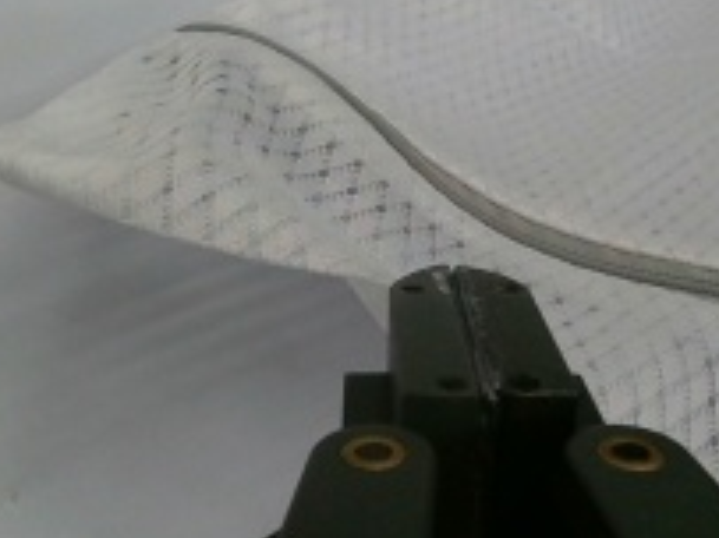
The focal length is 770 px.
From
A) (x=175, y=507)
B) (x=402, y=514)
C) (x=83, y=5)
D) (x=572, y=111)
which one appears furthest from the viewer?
(x=572, y=111)

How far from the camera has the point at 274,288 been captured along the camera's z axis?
173 mm

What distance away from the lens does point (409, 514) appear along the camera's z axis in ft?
0.217

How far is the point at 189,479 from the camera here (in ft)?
0.480

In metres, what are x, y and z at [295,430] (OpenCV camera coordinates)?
(-0.013, 0.034, 0.159)

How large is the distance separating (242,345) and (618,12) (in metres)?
0.188

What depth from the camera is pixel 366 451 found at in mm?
77

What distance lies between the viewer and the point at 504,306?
10.4 centimetres

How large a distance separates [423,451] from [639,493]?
21 millimetres

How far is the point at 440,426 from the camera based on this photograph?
83mm

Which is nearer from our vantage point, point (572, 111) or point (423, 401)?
point (423, 401)

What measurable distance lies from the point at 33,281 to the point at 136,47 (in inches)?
2.50

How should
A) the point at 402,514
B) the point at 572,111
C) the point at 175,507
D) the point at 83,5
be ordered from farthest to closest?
the point at 572,111 > the point at 83,5 > the point at 175,507 > the point at 402,514

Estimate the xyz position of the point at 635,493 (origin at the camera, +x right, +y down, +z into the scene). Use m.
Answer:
(0.025, 0.020, 0.068)

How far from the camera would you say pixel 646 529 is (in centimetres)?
6.3

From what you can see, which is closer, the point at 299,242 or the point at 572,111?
the point at 299,242

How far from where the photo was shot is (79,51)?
7.29 inches

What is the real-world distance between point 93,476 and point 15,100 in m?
0.086

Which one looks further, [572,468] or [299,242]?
[299,242]

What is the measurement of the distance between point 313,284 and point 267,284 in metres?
0.011

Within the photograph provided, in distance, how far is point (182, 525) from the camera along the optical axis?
14.2cm

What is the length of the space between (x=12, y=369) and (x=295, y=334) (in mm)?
57

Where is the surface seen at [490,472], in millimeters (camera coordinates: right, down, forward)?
(15, 23, 84)
